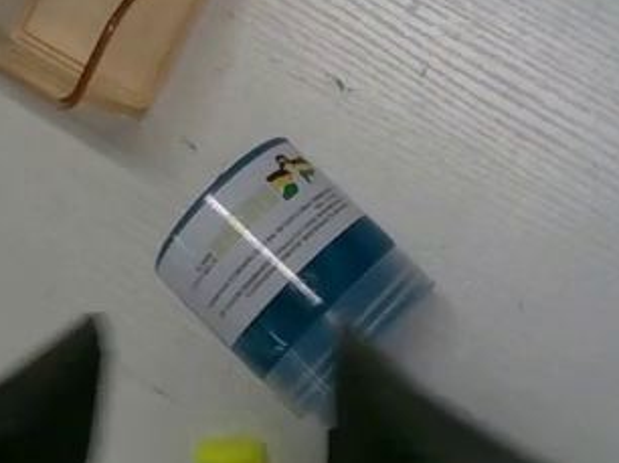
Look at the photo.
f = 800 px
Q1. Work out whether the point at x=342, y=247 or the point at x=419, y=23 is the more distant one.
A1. The point at x=419, y=23

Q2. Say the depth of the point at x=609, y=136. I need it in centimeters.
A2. 27.9 cm

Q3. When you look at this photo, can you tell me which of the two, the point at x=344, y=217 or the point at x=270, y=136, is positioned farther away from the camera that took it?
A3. The point at x=270, y=136

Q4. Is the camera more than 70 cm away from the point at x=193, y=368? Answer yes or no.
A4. No

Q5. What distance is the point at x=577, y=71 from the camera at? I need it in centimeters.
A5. 28.1 cm

